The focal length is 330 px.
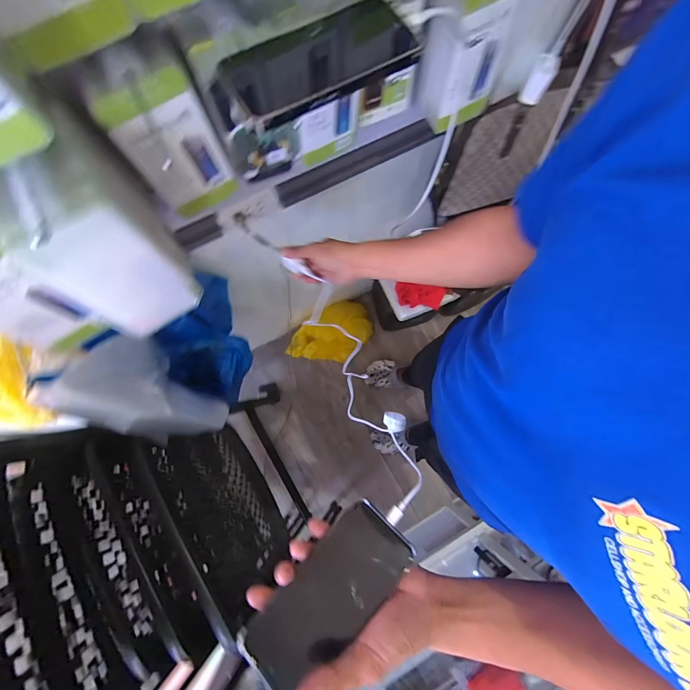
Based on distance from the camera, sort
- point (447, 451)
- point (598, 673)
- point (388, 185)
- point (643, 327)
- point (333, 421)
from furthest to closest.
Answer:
1. point (333, 421)
2. point (388, 185)
3. point (447, 451)
4. point (598, 673)
5. point (643, 327)

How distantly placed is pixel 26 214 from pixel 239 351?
47.4 cm

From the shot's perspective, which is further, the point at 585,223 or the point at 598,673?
the point at 598,673

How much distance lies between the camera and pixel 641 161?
156 mm

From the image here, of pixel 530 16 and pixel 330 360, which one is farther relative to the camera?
pixel 330 360

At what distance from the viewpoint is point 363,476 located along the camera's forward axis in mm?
1256

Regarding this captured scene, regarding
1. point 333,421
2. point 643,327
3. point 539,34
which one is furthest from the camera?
point 333,421

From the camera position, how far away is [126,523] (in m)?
0.590

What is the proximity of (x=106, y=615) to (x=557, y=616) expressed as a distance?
2.035 feet

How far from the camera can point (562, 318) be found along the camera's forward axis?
0.618 ft

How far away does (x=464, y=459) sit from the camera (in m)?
0.336

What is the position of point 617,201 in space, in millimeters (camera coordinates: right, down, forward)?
(135, -71, 162)

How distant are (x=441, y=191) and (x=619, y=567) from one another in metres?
0.763

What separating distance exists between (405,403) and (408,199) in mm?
803

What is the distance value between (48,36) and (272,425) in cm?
125.2

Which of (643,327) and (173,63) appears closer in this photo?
(643,327)

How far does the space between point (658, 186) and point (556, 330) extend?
79 millimetres

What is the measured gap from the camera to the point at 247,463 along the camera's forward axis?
3.168ft

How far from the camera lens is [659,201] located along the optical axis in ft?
0.482

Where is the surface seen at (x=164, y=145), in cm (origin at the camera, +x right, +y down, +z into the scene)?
(-19.0, -20.9, 34.3)

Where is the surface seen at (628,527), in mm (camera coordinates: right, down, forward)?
(137, 88, 158)

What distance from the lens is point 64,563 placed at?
0.503m

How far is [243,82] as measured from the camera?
33.1 cm
